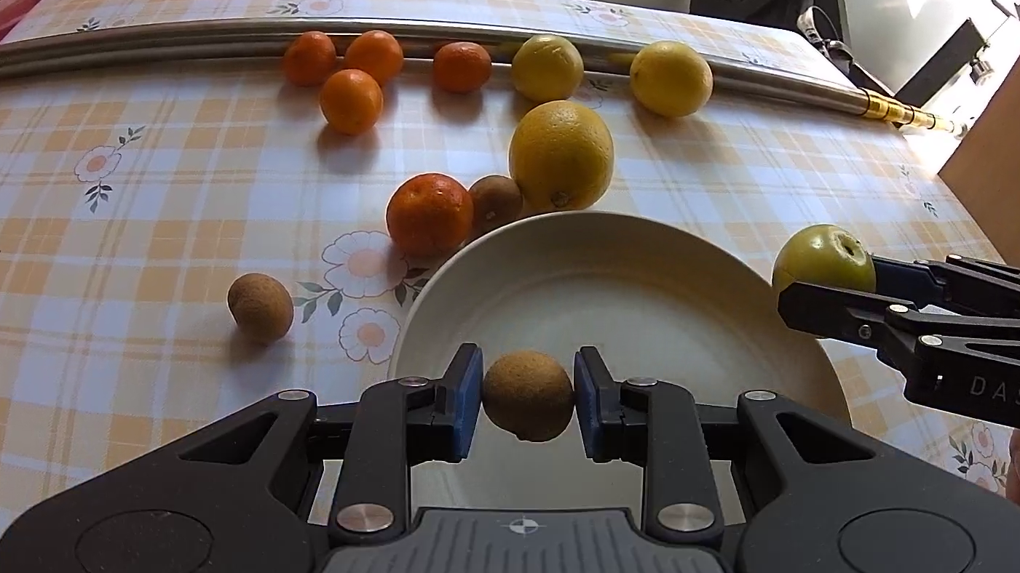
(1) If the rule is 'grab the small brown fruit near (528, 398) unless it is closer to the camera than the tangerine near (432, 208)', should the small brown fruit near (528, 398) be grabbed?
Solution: No
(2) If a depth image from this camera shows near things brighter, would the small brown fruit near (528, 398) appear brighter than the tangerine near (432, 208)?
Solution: Yes
